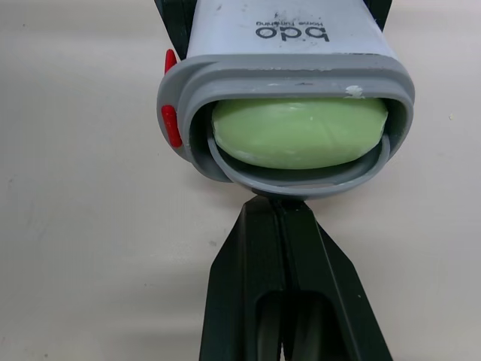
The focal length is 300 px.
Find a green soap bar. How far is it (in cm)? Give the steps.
Position in the image: (269, 133)
Opposite edges: (214, 134), (382, 132)
Apparent size = sqrt((382 - 214)^2 + (134 - 132)^2) = 168 px
True size ≈ 4.3 cm
Distance from the camera = focal length * true size / apparent size = 300 * 4.3 / 168 = 7.7 cm
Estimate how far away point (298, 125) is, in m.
0.072
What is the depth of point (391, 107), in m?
0.076
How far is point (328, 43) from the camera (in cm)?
7.6
